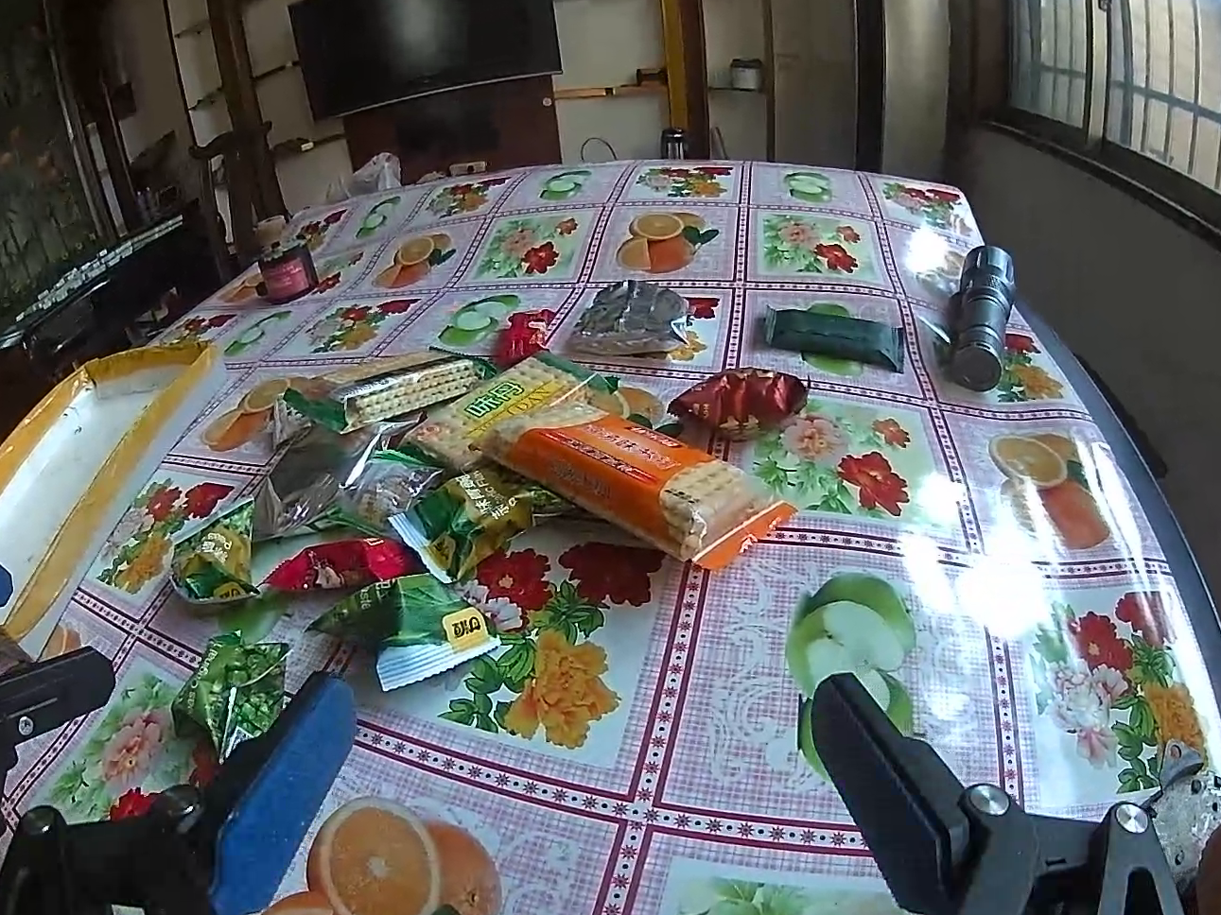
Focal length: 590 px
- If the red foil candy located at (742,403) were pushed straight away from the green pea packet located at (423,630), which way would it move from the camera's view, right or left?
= right
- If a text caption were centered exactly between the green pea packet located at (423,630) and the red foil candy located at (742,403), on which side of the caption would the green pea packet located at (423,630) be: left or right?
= left
